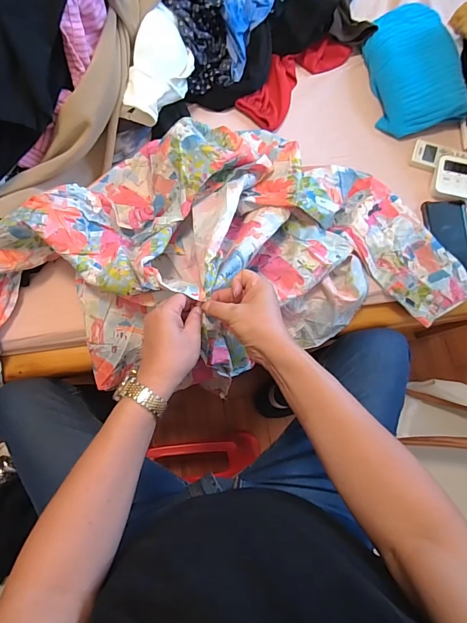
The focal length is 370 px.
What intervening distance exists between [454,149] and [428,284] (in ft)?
0.92

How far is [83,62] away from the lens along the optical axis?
550 mm

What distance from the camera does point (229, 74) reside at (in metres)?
0.73

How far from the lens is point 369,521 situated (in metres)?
0.40

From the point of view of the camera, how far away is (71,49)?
530mm

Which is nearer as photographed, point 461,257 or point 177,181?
point 177,181

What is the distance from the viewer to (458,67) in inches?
30.57

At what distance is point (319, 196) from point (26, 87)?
19.41 inches

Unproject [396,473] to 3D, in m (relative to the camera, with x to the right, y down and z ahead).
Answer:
(0.155, 0.158, 0.400)

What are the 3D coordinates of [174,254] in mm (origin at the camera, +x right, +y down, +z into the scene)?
(-114, -106, 663)

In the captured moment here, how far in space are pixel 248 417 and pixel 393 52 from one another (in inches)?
36.73

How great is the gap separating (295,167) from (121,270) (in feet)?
1.12

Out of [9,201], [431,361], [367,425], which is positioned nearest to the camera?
[367,425]

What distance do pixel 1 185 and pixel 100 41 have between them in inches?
11.39

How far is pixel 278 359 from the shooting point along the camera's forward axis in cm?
45.5

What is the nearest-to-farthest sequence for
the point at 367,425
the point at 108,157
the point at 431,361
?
the point at 367,425 < the point at 108,157 < the point at 431,361

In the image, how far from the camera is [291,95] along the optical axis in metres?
0.78

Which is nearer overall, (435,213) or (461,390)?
(435,213)

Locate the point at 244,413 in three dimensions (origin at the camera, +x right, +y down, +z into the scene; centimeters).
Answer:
(1.7, 29.4, 111.7)

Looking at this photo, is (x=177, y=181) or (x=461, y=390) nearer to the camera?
(x=177, y=181)

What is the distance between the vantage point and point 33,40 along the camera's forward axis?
482mm

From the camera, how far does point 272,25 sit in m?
0.77

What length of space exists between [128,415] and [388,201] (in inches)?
22.49
